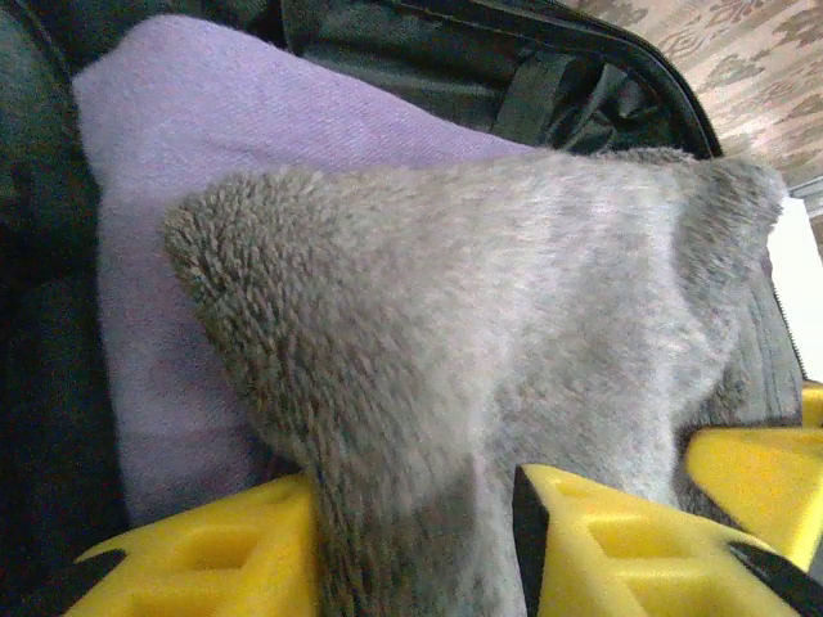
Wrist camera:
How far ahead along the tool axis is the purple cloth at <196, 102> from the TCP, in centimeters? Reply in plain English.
In the gripper's forward direction, the gap from the tips to the purple cloth at <196, 102> measures 5.9 cm.

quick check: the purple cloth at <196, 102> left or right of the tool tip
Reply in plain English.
With the gripper as reference, the purple cloth at <196, 102> sits to the left.

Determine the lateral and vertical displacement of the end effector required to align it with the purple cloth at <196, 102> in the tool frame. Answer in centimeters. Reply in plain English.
To line the gripper up with the purple cloth at <196, 102> in its own frame, it should move 5.5 cm to the left and 6.5 cm up.

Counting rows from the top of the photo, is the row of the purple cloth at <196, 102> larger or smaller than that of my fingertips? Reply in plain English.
The row number is smaller for the purple cloth at <196, 102>.

